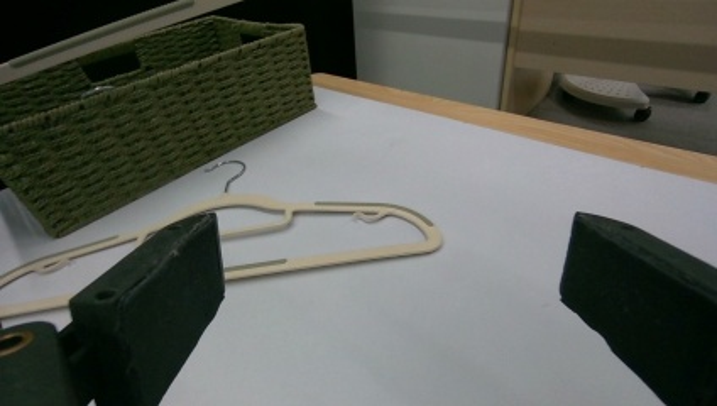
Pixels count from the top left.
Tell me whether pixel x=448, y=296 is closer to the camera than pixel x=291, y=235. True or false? true
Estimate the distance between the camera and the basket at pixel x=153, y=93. 400 mm
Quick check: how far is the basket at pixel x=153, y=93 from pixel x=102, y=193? 122 mm
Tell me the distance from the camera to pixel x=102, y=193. 396 mm
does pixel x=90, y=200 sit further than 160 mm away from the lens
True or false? true
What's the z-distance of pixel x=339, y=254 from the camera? 314 mm
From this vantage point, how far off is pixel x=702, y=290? 61 mm
